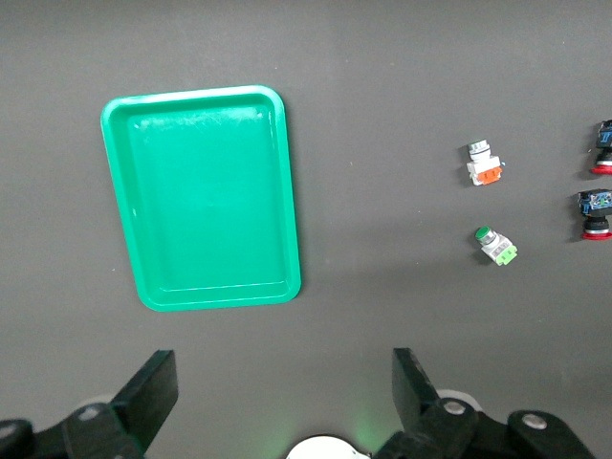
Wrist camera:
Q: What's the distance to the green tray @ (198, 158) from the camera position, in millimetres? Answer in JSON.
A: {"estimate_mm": 566}
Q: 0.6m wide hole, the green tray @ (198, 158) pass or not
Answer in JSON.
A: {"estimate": true}
